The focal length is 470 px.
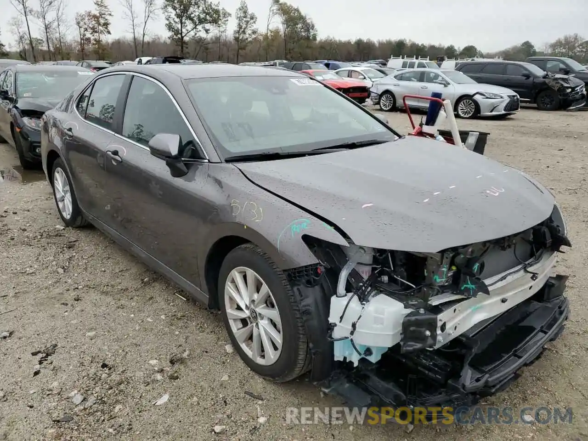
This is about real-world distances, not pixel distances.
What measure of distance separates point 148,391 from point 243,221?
113 cm

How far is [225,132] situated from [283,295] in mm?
1205

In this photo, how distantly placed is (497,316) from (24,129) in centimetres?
722

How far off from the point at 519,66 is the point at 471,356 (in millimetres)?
16885

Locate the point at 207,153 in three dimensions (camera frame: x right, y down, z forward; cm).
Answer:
(-53, -41, 285)

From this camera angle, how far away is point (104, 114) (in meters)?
3.97

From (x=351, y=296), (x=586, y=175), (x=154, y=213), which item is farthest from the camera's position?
(x=586, y=175)

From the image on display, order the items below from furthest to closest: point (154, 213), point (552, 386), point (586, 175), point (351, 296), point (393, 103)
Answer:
point (393, 103)
point (586, 175)
point (154, 213)
point (552, 386)
point (351, 296)

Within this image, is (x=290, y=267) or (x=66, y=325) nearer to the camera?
(x=290, y=267)

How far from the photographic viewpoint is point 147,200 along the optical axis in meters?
3.25

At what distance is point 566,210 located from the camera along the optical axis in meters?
5.62

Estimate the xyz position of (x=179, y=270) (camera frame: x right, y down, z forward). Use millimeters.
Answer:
(-771, 337, 3150)

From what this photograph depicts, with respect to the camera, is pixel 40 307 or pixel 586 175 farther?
pixel 586 175

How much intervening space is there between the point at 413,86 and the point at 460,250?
46.5ft

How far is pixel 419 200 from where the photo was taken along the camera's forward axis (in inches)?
93.8

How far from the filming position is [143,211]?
3348mm

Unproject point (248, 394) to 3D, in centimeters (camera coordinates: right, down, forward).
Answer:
(-25, 97, 261)

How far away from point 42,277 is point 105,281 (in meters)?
0.57

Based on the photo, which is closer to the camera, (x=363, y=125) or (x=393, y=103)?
(x=363, y=125)

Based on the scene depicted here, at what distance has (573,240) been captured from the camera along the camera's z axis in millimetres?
4684

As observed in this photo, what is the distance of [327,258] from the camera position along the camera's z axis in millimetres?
2289

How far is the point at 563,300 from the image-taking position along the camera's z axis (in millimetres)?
2818

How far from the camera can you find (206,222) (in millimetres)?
2748
